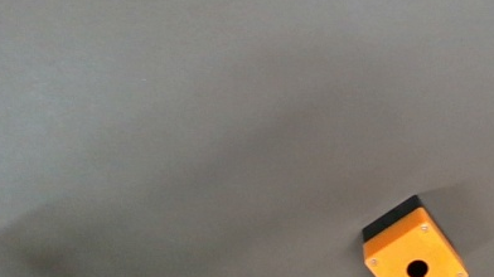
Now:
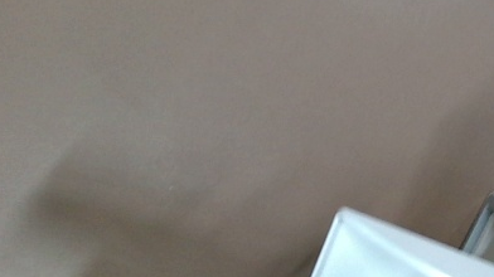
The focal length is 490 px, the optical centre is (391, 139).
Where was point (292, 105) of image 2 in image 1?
[93, 204]
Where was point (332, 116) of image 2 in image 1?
[129, 220]
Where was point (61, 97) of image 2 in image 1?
out of view
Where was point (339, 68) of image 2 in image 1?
[142, 184]
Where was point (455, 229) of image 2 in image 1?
out of view
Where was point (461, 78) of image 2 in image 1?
[251, 215]
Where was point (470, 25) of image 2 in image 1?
[266, 176]
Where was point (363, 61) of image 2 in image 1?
[165, 182]
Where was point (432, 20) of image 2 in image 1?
[234, 164]
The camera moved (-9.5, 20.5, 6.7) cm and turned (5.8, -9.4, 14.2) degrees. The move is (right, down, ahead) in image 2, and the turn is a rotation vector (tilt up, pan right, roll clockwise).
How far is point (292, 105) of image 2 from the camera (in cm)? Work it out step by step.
Same point in image 1: (93, 204)
Lens distortion: small
With the camera's turn undone = (93, 204) rotated by (-5.8, 9.4, -14.2) degrees = (216, 306)
Shift in y = 306 − 105 = 201 px
Pixels from centre = 306 − 139 = 167 px
Depth = (focal length × move down − pixels from centre × move ahead) ÷ shift = (490 × 20.5 − 167 × 6.7) ÷ 201 = (10045 − 1118.9) ÷ 201 = 8926.1 ÷ 201 = 44.4 cm
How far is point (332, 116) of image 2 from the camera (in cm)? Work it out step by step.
Same point in image 1: (129, 220)
Lens distortion: small
With the camera's turn undone = (129, 220) rotated by (-5.8, 9.4, -14.2) degrees = (251, 315)
Shift in y = 315 − 116 = 199 px
Pixels from centre = 315 − 139 = 176 px
Depth = (focal length × move down − pixels from centre × move ahead) ÷ shift = (490 × 20.5 − 176 × 6.7) ÷ 199 = (10045 − 1179.2) ÷ 199 = 8865.8 ÷ 199 = 44.6 cm
